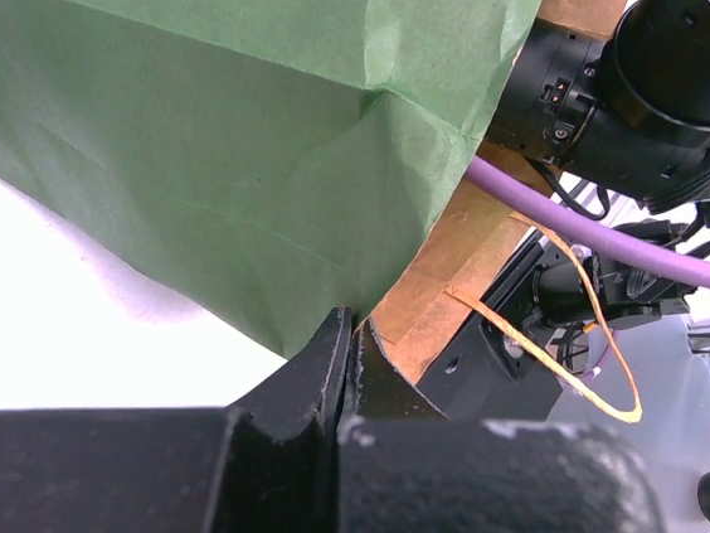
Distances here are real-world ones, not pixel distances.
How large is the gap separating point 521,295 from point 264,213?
398mm

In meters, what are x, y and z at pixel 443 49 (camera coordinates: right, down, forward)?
(0.020, -0.050, 0.113)

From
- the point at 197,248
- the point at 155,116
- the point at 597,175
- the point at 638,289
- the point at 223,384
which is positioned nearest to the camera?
the point at 155,116

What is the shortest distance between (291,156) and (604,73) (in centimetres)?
13.0

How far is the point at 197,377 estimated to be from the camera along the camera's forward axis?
308 mm

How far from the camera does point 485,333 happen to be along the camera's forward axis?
0.461 m

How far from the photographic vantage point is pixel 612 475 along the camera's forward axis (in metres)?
0.030

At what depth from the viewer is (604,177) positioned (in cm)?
20.7

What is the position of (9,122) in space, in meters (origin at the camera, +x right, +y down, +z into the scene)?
(-0.156, -0.065, 0.225)

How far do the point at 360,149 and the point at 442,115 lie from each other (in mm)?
20

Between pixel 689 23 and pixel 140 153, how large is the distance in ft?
0.588

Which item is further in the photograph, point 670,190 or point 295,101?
point 670,190

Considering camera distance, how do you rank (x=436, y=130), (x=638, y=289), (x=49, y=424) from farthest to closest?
(x=638, y=289), (x=436, y=130), (x=49, y=424)

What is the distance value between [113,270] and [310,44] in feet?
0.753

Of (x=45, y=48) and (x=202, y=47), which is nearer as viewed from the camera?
(x=202, y=47)

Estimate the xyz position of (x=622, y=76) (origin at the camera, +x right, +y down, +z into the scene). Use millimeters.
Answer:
(96, -68, 174)

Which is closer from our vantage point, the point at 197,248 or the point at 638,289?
the point at 197,248

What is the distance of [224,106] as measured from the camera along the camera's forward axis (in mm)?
135

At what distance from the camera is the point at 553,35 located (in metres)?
0.196

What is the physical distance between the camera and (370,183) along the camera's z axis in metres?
0.118

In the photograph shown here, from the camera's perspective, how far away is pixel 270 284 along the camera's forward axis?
167mm

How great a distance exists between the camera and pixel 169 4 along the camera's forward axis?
13.3 centimetres

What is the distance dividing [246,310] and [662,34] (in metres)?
0.169
